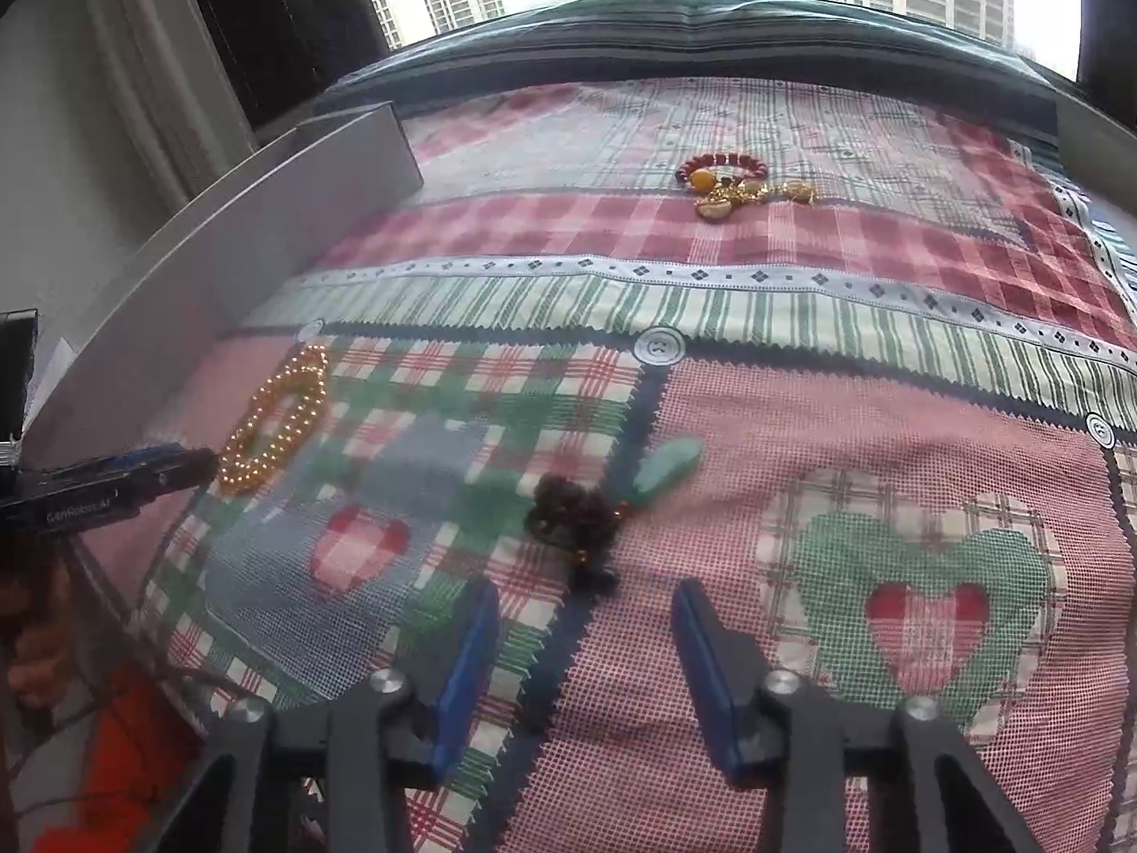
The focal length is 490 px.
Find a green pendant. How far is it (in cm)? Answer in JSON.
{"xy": [672, 463], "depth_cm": 17.9}
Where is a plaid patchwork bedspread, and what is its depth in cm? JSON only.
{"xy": [953, 413], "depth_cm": 16.3}
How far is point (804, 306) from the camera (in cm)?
21.2
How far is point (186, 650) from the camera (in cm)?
16.5
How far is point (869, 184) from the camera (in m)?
0.272
